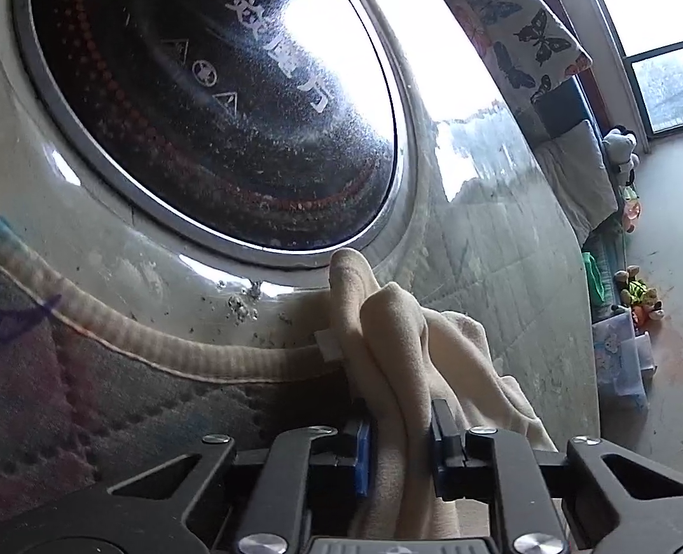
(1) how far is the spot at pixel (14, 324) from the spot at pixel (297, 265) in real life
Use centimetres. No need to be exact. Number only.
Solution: 11
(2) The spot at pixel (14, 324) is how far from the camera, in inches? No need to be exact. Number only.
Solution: 4
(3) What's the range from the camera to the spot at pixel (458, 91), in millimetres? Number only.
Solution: 385
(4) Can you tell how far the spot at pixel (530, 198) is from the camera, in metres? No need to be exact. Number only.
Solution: 0.49
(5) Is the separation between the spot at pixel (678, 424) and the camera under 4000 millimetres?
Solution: Yes
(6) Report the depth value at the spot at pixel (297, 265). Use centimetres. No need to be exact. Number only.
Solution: 18
